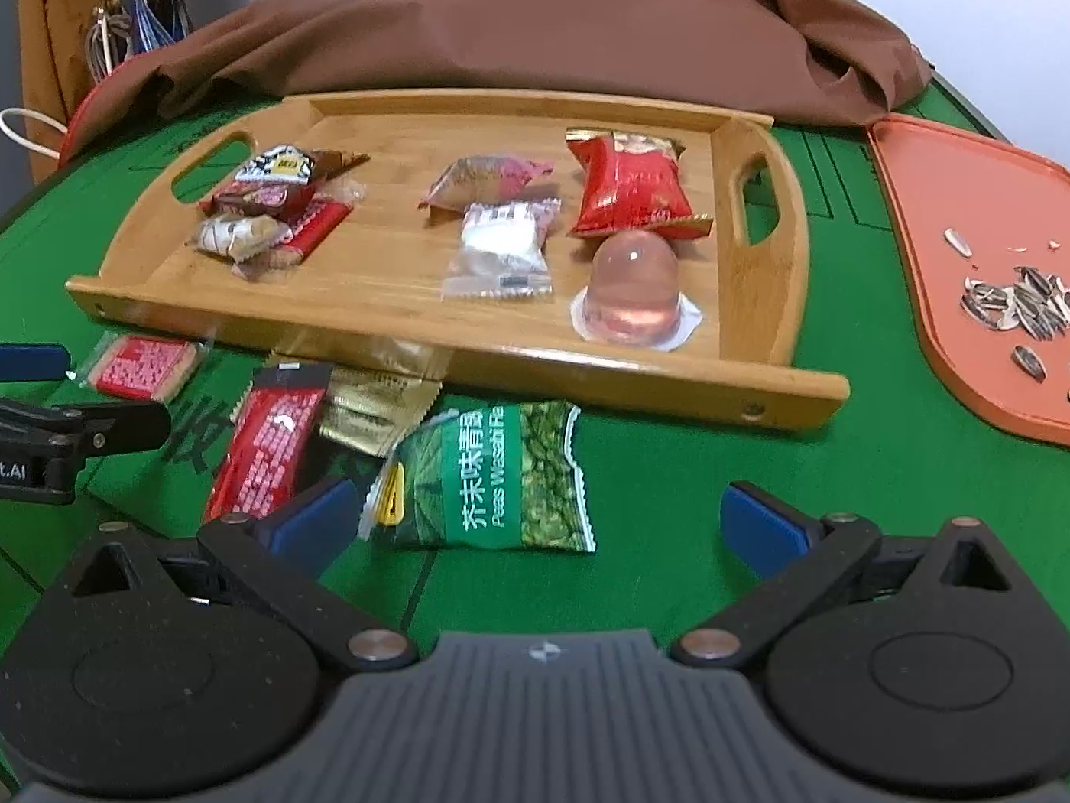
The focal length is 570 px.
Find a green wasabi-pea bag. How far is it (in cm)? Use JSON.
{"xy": [495, 476], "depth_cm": 16.2}
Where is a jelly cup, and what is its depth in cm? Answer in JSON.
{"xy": [633, 296], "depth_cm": 20.4}
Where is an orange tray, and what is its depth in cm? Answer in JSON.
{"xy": [1013, 284], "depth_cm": 24.1}
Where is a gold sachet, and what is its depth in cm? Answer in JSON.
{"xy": [377, 410], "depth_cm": 19.2}
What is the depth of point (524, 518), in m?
0.160
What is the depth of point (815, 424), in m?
0.182
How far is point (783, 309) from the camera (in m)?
0.192
